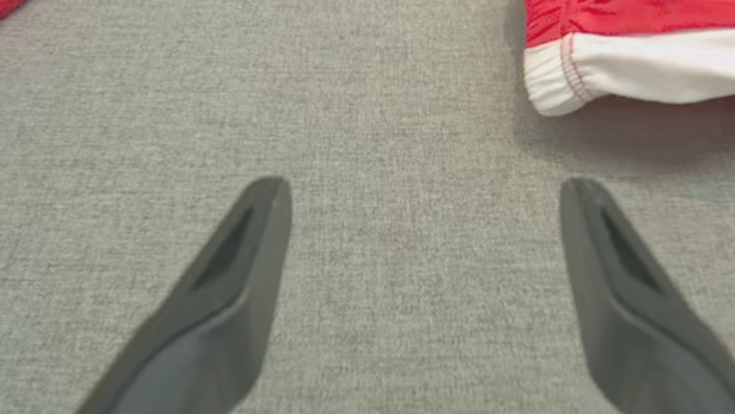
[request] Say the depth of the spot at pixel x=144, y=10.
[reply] Somewhere near 26.0 cm.
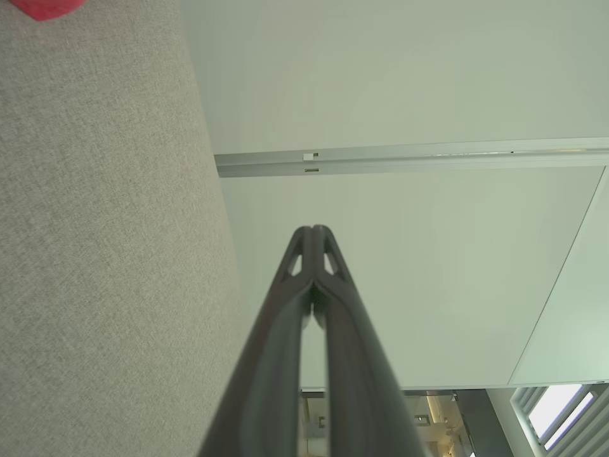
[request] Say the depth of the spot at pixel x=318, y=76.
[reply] Somewhere near 63.8 cm.
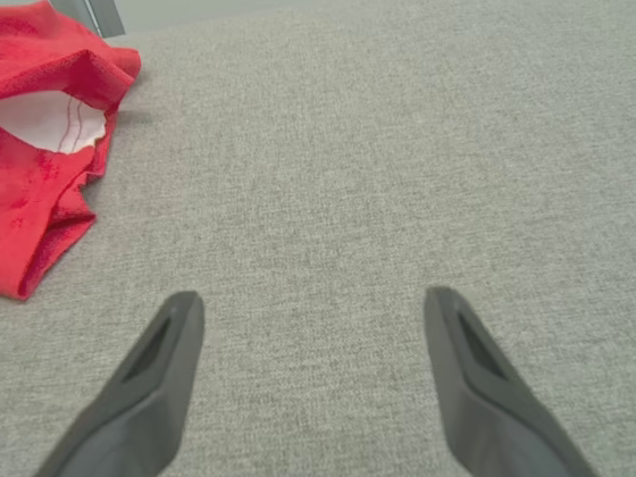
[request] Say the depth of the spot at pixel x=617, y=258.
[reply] Somewhere near 18.2 cm.
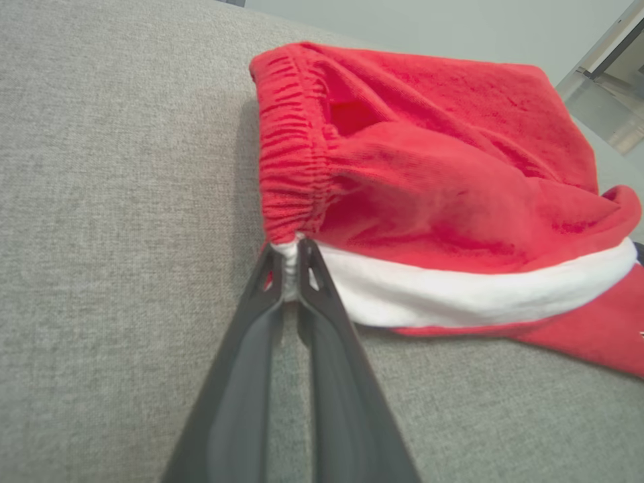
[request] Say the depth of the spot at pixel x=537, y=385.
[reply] Somewhere near 15.1 cm.
